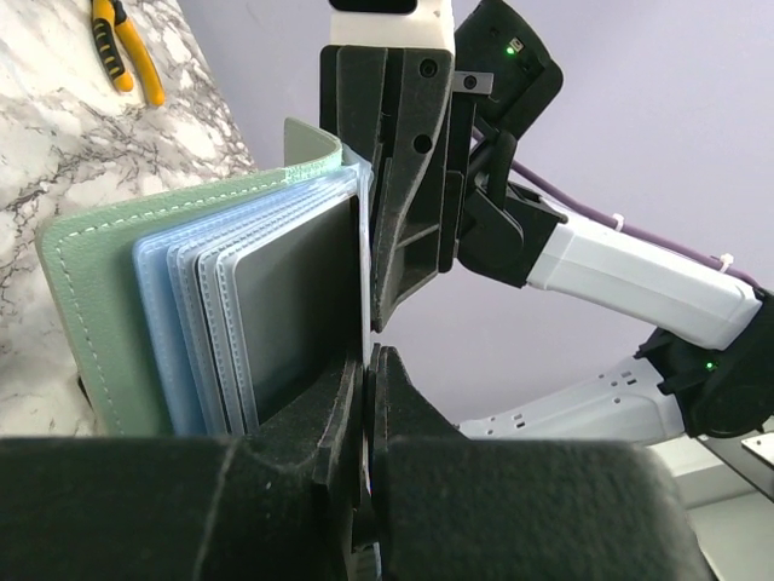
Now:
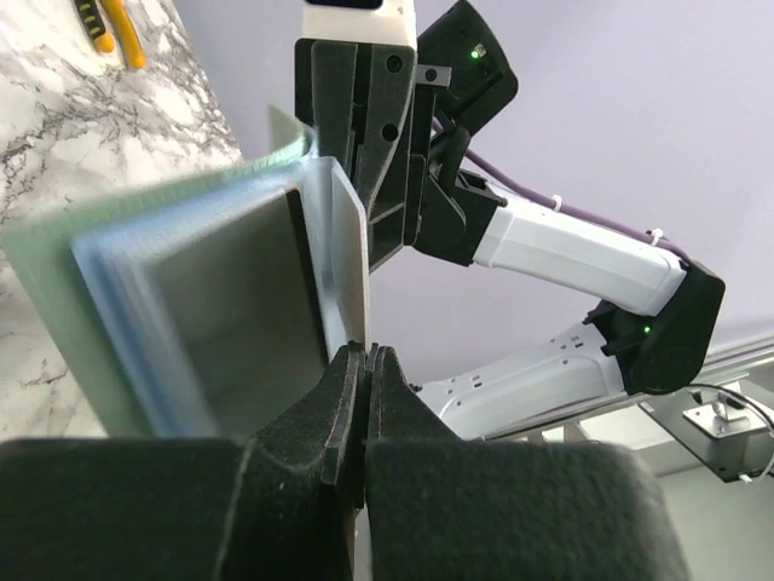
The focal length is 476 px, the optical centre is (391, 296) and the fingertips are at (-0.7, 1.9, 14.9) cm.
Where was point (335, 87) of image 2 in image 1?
[362, 95]
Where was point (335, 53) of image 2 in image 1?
[363, 59]
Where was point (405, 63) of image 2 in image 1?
[441, 67]
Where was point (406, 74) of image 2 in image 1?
[442, 79]
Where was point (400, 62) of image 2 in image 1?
[435, 66]
